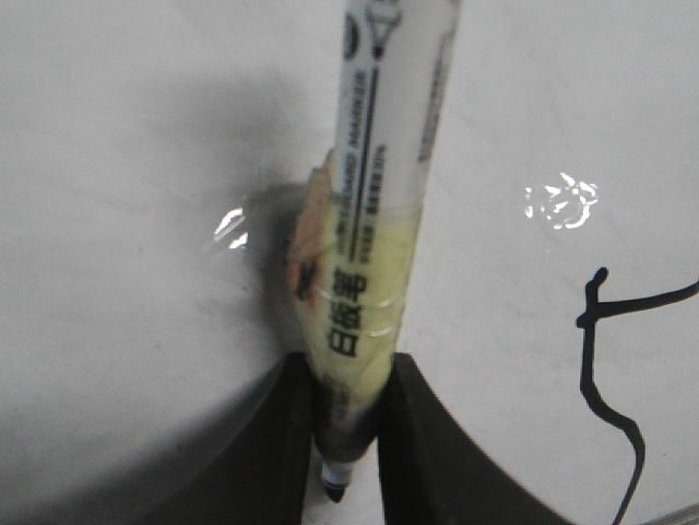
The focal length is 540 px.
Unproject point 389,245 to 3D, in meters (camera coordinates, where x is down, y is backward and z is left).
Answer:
(0.001, -0.081, -0.006)

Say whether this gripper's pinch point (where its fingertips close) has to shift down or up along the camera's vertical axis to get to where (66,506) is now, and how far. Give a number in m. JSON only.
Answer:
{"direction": "down", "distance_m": 0.022}

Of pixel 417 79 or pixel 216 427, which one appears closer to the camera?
pixel 417 79

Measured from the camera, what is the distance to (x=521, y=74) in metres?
0.134

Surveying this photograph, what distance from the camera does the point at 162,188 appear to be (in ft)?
0.356

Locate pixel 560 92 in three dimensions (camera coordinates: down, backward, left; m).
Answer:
(-0.038, -0.139, -0.054)

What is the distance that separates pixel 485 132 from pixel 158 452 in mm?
105

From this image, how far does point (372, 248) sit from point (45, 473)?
85mm

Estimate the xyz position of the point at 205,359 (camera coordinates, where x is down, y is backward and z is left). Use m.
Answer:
(0.026, -0.118, 0.031)

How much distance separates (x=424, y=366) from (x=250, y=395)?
45 millimetres

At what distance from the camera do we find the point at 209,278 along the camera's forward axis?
0.115 m

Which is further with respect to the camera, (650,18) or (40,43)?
(650,18)

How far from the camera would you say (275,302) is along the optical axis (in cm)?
12.1

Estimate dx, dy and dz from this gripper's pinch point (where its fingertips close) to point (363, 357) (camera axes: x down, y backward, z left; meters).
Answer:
(-0.013, 0.023, -0.003)

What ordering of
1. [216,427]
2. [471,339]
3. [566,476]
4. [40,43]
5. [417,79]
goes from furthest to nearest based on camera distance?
[566,476] > [471,339] > [216,427] > [40,43] > [417,79]

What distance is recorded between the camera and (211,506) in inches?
2.47

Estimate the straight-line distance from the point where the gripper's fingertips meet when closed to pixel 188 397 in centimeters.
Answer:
3.5

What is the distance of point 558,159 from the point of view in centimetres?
14.3

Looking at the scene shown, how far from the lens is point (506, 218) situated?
140 mm

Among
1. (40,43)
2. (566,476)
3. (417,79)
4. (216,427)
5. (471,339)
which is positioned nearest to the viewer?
(417,79)

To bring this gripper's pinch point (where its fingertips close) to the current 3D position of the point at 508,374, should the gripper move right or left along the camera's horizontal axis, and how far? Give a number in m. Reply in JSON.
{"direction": "right", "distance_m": 0.044}

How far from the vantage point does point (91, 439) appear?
0.112 m

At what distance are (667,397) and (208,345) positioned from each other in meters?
0.147

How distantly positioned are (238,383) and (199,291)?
23 millimetres

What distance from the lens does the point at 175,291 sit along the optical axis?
0.113 meters

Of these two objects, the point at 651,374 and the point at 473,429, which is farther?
the point at 651,374

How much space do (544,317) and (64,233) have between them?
0.120 m
